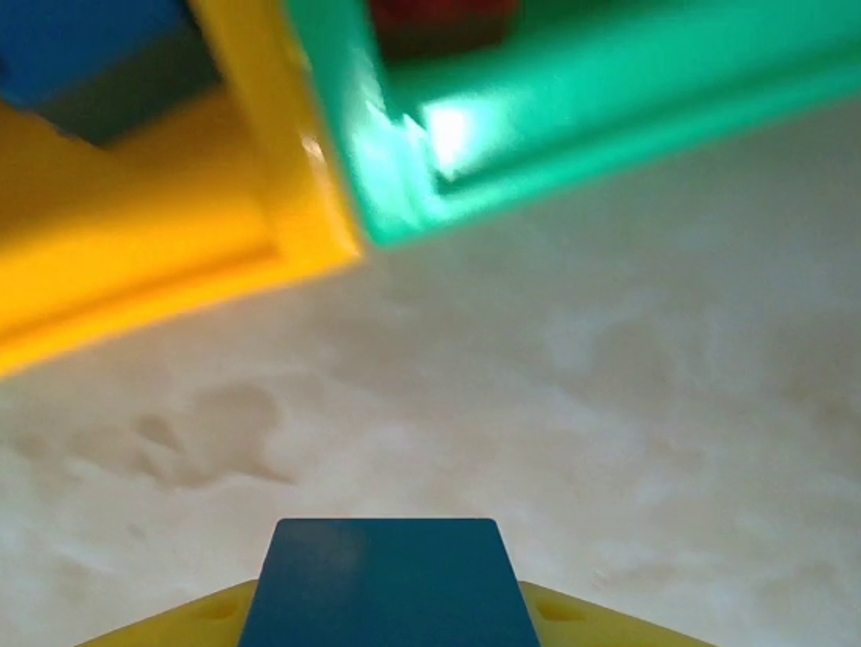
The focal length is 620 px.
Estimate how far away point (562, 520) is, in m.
0.155
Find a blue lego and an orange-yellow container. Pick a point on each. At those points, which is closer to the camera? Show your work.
Blue lego: at (389, 638), depth ≈ 6.1 cm
Orange-yellow container: at (30, 243), depth ≈ 11.5 cm
Comparison: 6.1 < 11.5
Closer to the camera: blue lego
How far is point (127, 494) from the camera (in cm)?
16.6
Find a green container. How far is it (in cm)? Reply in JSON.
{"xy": [594, 86], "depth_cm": 10.5}
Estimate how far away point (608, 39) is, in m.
0.101
